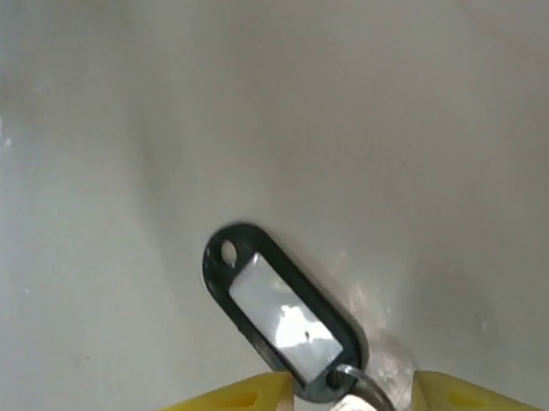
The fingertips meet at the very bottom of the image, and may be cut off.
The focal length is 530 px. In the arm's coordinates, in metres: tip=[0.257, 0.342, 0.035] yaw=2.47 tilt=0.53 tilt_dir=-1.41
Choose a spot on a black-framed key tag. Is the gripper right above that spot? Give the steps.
Black-framed key tag: pixel (286, 317)
Spot straight below the gripper: (395, 352)
Error right in the image ≈ -0.026 m
Error up in the image ≈ 0.005 m
Image right, in the arm's axes = (cos(yaw), sin(yaw)) = (cos(2.47), sin(2.47)) = (-0.783, 0.622)
Image up, in the arm's axes = (-sin(yaw), cos(yaw)) = (-0.622, -0.783)
Move = error right · image right + error up · image up = -0.026 · (-0.783, 0.622) + 0.005 · (-0.622, -0.783) = (0.017, -0.020) m
Goal = tip + move = (0.257, 0.342) + (0.017, -0.020) = (0.274, 0.322) m
Distance to move = √(0.017² + (-0.020)²) = 0.026 m
Lined up (within 0.02 m)? 0.026 ≥ 0.02, so no
